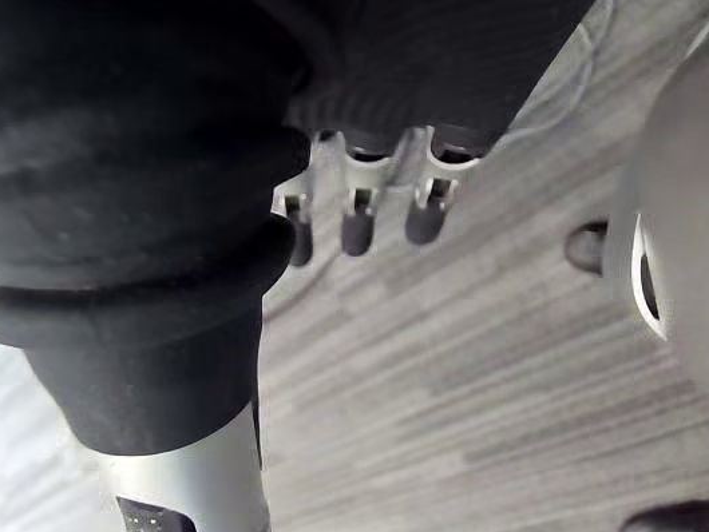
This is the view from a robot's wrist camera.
Camera distance of the point at <472, 519> (inches)? Answer in a sentence.
Answer: The point at <472, 519> appears at a camera distance of 26.1 in.
How far does the point at <313, 111> lie from the point of view of this shot (inches)? Answer in a sentence.
Answer: The distance from the camera to the point at <313, 111> comes out to 3.3 in.
Which sits closer to the camera, the point at <311, 54> or the point at <438, 322>, in this frame? Answer in a sentence.
Answer: Weighing the point at <311, 54> against the point at <438, 322> for camera distance, the nearer is the point at <311, 54>.
Say whether the point at <266, 448> is located less than 20 in from the camera that shot this.
Answer: No.
